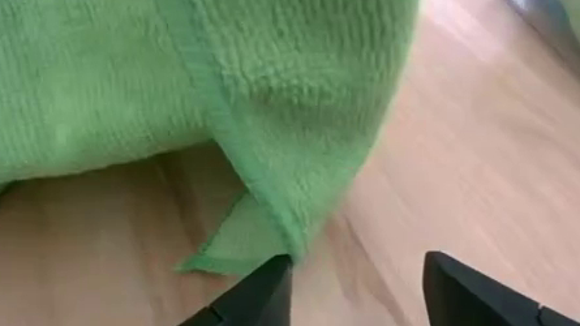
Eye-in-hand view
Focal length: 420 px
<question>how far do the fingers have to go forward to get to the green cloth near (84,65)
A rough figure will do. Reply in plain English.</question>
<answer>Something like 2 centimeters.</answer>
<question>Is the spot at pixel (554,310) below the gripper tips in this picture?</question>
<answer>Yes.</answer>
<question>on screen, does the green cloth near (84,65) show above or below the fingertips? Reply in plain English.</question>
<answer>The green cloth near (84,65) appears above the fingertips in the 2D image.</answer>
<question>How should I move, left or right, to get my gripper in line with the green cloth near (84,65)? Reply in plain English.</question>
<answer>Looks like left.</answer>
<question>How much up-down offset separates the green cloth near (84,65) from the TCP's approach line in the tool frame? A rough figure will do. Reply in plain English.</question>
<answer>Offset is 5 centimeters up.</answer>
